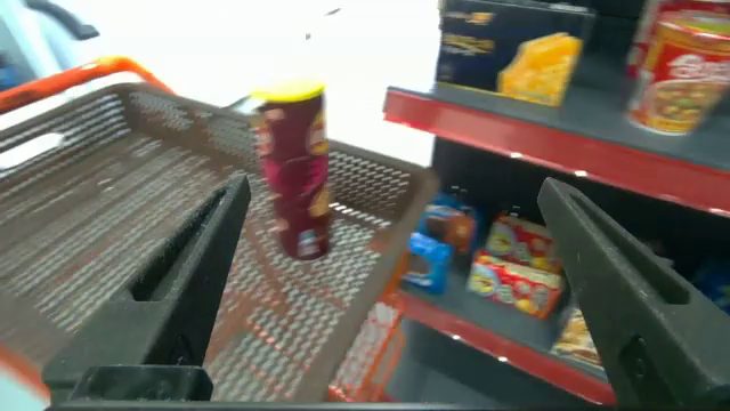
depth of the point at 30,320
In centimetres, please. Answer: ~37.7 centimeters
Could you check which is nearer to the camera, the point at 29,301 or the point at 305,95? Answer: the point at 305,95
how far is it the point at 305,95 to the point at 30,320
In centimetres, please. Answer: ~36.7 centimeters
